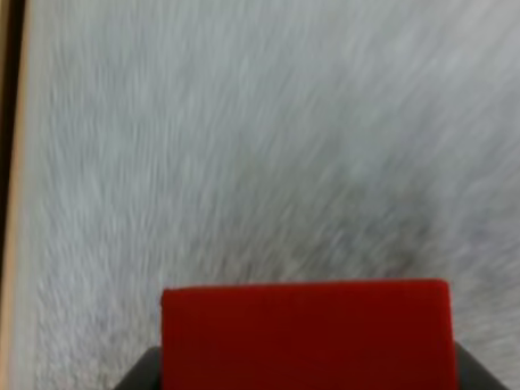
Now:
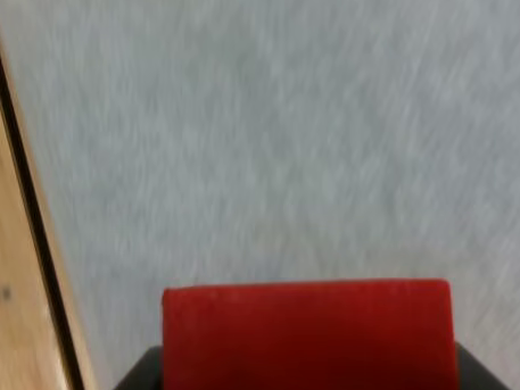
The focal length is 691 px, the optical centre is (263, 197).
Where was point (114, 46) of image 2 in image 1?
[203, 179]
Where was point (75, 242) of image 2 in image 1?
out of view
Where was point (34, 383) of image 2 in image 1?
out of view
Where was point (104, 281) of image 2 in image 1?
out of view
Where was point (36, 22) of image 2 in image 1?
[91, 100]
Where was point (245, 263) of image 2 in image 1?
out of view
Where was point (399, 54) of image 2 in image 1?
out of view
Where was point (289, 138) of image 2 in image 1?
out of view
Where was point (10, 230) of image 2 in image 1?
out of view
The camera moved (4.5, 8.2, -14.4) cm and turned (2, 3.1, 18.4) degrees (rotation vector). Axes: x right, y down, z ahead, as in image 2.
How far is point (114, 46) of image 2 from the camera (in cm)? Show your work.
In image 1: (203, 179)
Lens distortion: small
With the camera's turn undone = (203, 179) rotated by (-2, -3.1, -18.4) degrees = (167, 229)
Shift in y = 229 - 46 = 183 px
Pixels from centre = 229 - 197 = 32 px
Depth = (focal length × move down - pixels from centre × move ahead) / shift = (691 × 8.2 - 32 × (-14.4)) / 183 = (5666.2 - (-460.8)) / 183 = 6127 / 183 = 33.5 cm
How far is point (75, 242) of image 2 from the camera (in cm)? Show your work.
In image 1: out of view, so can't triangulate
Estimated depth ≈ 31.0 cm
